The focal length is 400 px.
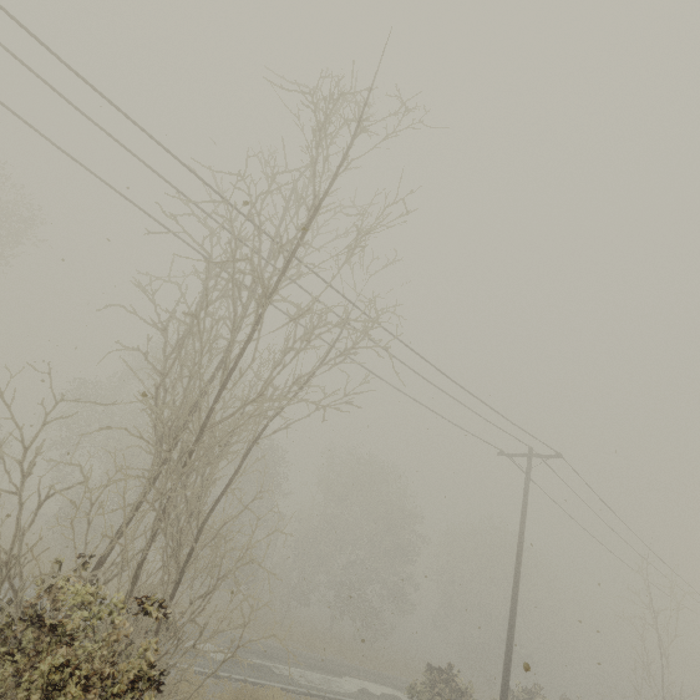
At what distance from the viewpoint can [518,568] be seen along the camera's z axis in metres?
16.4

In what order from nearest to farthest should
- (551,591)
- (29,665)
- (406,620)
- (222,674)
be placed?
1. (29,665)
2. (222,674)
3. (406,620)
4. (551,591)

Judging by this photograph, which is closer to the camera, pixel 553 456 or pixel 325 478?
pixel 553 456

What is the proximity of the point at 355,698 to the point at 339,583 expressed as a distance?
50.6 ft

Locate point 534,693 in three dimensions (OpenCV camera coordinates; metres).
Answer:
(9.10, 17.01, 20.42)

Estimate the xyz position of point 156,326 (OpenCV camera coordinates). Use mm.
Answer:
(-4631, -526, 9360)

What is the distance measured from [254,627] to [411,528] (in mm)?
19350

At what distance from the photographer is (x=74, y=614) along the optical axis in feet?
18.8

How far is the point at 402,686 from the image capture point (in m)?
26.0

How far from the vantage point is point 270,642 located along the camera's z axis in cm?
2549

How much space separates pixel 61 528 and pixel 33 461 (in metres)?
22.1

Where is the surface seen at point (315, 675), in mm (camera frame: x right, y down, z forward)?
(-1766, 16382, 20391)

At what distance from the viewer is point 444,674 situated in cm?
1717

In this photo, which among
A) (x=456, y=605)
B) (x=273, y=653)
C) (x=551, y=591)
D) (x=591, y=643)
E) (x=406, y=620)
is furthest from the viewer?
(x=591, y=643)

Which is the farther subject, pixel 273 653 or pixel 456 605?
pixel 456 605

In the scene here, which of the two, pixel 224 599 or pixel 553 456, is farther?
pixel 224 599

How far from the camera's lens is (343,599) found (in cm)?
3389
